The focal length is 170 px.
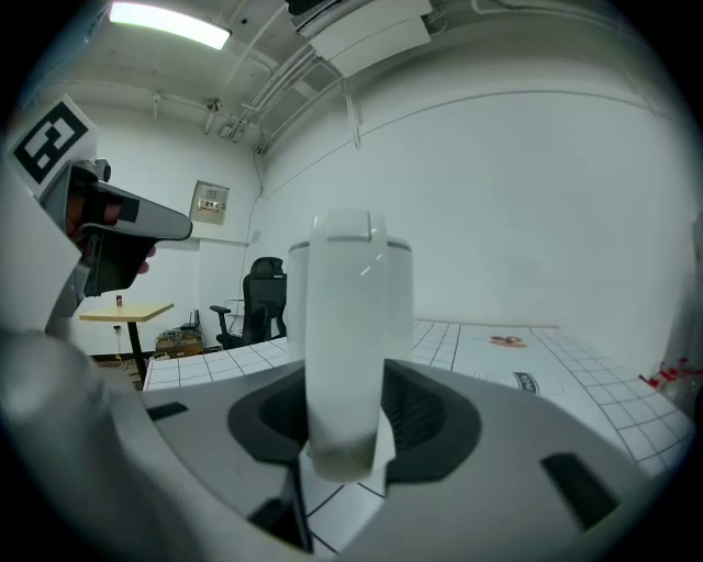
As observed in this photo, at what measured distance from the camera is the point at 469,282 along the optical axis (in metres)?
0.676

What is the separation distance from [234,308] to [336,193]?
1.804 meters

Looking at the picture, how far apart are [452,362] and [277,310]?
48.32 inches

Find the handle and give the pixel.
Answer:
[346,329]

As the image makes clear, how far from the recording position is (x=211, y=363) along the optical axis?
0.291 metres

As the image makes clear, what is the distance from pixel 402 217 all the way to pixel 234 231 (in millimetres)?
2022

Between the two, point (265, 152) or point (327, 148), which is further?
point (265, 152)

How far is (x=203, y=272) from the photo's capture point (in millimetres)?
1520

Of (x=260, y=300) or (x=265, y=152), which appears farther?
(x=265, y=152)

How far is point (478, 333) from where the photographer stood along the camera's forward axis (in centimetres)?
52.1

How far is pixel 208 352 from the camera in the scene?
4.814 ft

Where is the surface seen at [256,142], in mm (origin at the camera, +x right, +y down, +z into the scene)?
(-1409, -1959, 1766)

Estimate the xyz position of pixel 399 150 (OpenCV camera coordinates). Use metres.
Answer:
(0.279, -0.805, 0.875)

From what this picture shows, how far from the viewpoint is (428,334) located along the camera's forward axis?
56.8 centimetres

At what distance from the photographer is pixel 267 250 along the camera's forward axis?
178.0 cm

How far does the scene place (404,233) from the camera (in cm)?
86.9

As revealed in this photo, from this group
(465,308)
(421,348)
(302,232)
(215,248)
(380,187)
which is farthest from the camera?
(215,248)

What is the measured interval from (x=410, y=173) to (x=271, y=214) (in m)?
1.597
